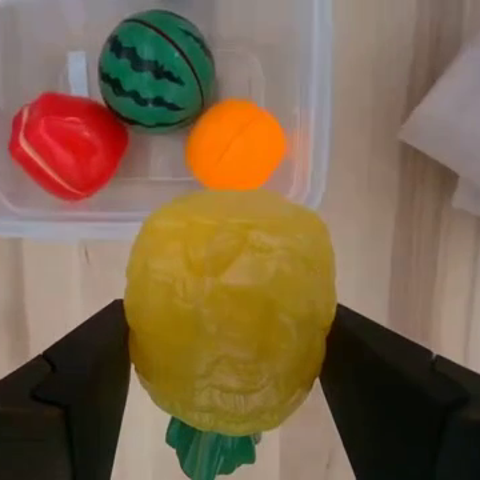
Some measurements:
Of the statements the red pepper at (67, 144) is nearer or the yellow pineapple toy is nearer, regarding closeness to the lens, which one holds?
the yellow pineapple toy is nearer
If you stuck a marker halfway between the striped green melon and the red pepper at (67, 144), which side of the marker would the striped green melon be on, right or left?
right
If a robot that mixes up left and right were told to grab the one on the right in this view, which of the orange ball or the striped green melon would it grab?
the striped green melon
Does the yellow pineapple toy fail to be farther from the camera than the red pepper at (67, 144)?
yes
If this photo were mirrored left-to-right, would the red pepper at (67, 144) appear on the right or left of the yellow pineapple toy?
right
